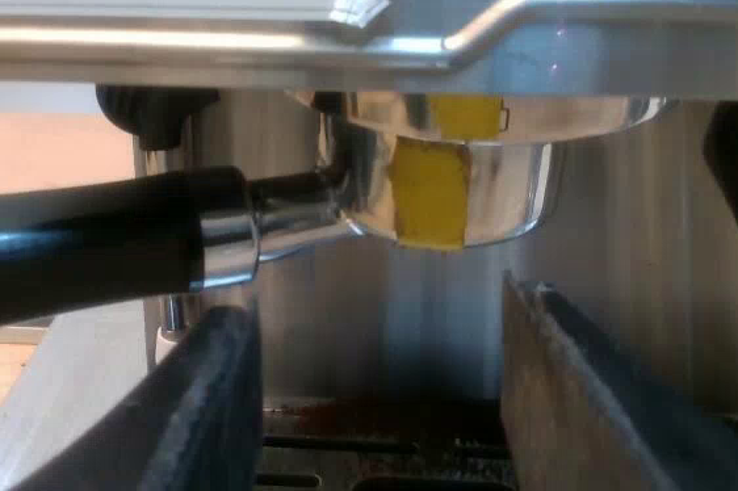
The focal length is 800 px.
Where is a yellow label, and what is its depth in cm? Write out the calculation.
Location: (428, 172)
Edges: (392, 192), (467, 197)
Size in pixels = √((467 − 392)² + (197 − 192)²) = 75 px
Physical size ≈ 1.6 cm
Distance from the camera = focal length × physical size ÷ size in pixels = 800 × 1.6 ÷ 75 = 17.1 cm
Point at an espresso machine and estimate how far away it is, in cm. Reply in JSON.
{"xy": [539, 109], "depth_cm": 14.6}
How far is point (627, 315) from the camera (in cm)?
28.2
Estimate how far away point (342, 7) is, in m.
0.12
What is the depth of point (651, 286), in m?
0.28
